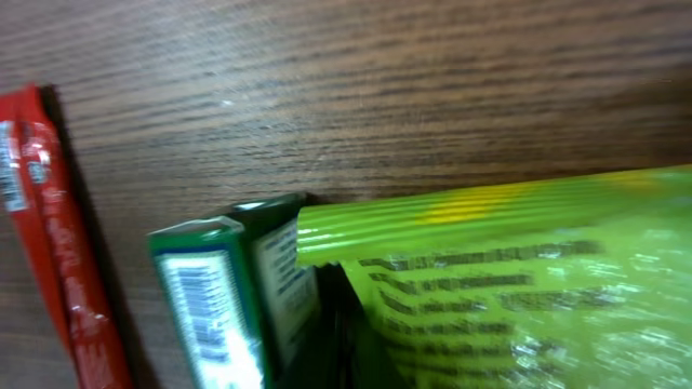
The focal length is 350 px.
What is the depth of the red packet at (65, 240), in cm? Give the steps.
Actual size: about 2.4 cm
Opposite edges: (27, 252), (86, 234)
Size in the image = sqrt((86 - 27)^2 + (252 - 234)^2) = 62 px
Depth = focal length * actual size / size in the image = 350 * 2.4 / 62 = 13.5 cm
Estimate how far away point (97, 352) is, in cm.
12.9
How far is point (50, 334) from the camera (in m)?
0.154
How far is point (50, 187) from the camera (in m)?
0.124
